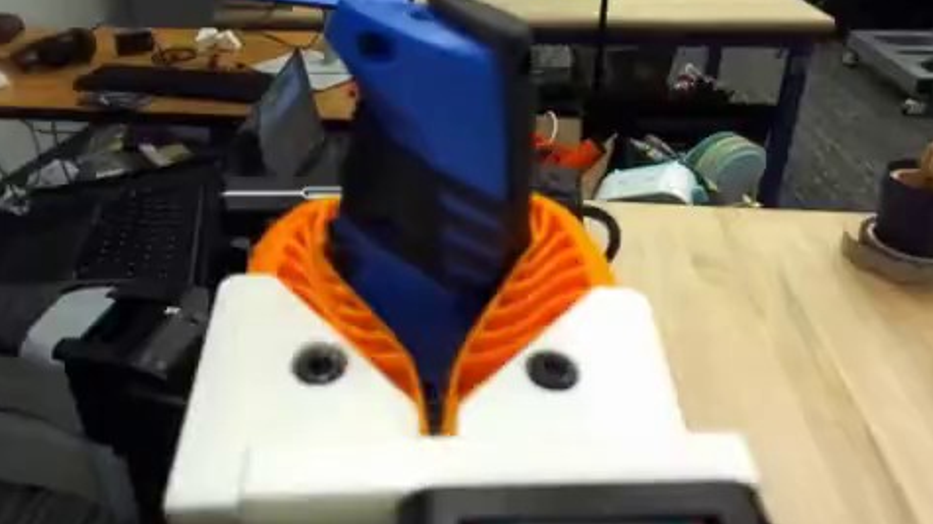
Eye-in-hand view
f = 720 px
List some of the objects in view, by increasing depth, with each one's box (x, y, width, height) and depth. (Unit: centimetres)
black keyboard: [77, 179, 133, 106], 83.9 cm
black keyboard: [75, 65, 198, 39], 154.8 cm

